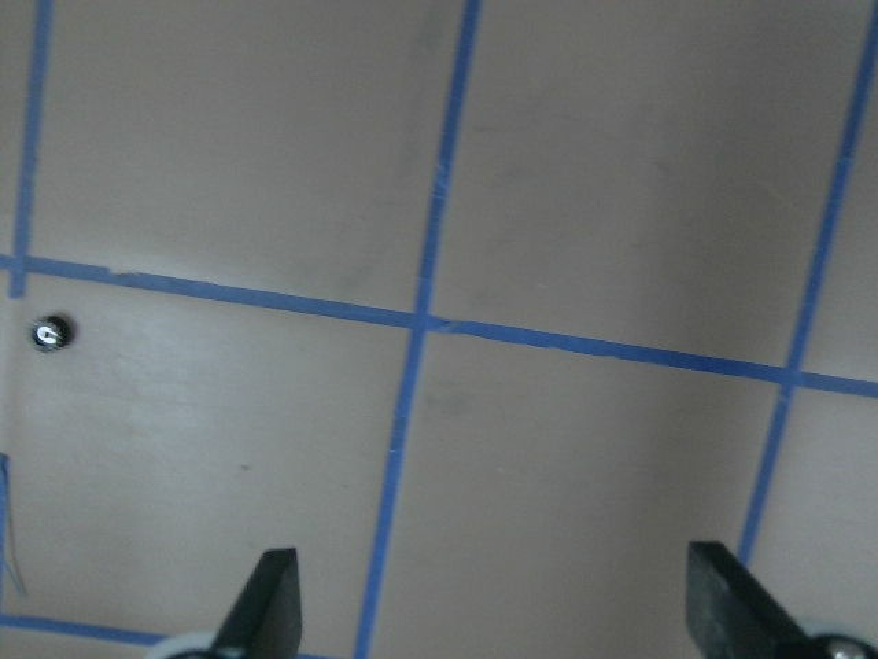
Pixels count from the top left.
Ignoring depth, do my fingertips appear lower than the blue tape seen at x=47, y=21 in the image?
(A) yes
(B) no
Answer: A
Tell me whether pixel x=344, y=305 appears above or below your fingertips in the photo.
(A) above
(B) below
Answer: A
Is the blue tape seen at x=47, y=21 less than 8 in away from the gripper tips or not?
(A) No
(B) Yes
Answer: A
